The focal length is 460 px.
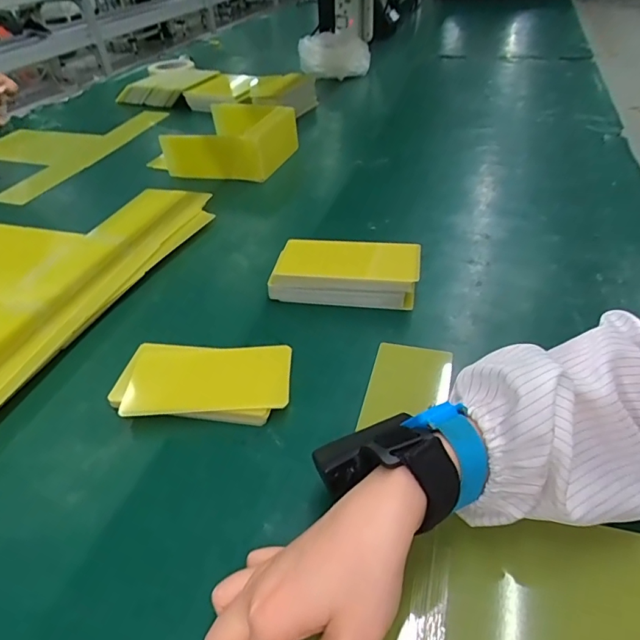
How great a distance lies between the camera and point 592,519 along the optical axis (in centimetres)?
26.1

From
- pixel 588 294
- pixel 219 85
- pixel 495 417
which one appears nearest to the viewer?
pixel 495 417

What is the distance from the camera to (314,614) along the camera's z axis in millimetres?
211

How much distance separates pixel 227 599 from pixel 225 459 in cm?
11.2

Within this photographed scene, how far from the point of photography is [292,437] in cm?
36.2

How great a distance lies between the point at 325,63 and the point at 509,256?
85.8 centimetres

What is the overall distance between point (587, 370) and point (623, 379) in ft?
0.080

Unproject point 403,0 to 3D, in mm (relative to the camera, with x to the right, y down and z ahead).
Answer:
(336, -1287, 1873)

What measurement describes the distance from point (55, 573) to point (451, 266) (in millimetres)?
446

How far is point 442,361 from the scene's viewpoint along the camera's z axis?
422 millimetres

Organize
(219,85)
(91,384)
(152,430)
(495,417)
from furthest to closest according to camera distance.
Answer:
(219,85) → (91,384) → (152,430) → (495,417)

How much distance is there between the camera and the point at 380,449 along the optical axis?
24.9 centimetres

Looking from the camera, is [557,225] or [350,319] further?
[557,225]

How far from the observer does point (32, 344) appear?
0.428 metres

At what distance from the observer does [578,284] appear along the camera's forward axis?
0.484m

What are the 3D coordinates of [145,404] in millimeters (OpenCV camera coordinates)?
(-141, 68, 375)

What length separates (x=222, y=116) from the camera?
81.1cm

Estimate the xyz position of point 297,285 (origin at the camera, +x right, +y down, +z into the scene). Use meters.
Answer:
(-0.023, -0.035, 0.475)

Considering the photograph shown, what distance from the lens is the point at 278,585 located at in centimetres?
21.7

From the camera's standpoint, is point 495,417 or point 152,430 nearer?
point 495,417

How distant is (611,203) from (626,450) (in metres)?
0.447

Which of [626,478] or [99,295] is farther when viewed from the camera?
[99,295]

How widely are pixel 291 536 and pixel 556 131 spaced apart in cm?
84.5
